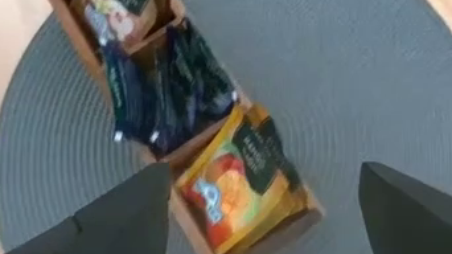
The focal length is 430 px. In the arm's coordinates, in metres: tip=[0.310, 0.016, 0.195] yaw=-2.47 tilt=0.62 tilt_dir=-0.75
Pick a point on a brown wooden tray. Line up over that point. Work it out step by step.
Brown wooden tray: pixel (206, 250)
Where the gripper would land: (273, 201)
Error right in the image: about -0.040 m
Error up in the image: about -0.028 m
Image right, in the arm's axes = (cos(yaw), sin(yaw)) = (cos(-2.47), sin(-2.47)) = (-0.783, -0.622)
Image up, in the arm's axes = (-sin(yaw), cos(yaw)) = (0.622, -0.783)
Move = error right * image right + error up * image up = -0.040 * (-0.783, -0.622) + (-0.028) * (0.622, -0.783) = (0.014, 0.047) m
Target = tip + move = (0.310, 0.016) + (0.014, 0.047) = (0.324, 0.063) m
Distance to move = sqrt(0.014^2 + 0.047^2) = 0.049 m
Lined up before moving (within 0.02 m)? 0.049 >= 0.02, so no
